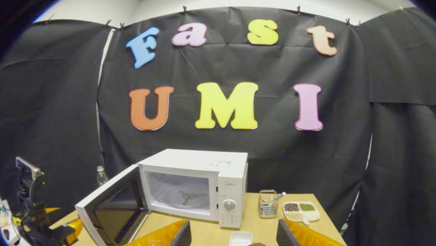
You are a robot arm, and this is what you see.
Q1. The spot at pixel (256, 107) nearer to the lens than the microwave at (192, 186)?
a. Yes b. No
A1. b

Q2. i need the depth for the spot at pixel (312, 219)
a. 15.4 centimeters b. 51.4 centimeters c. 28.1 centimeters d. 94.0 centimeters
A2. b

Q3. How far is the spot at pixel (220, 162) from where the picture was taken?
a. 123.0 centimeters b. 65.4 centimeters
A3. b

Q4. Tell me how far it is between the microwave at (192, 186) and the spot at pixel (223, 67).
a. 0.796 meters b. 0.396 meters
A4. a

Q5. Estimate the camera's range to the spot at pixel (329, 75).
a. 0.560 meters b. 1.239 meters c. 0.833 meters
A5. c

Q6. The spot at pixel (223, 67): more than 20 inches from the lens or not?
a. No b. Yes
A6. b

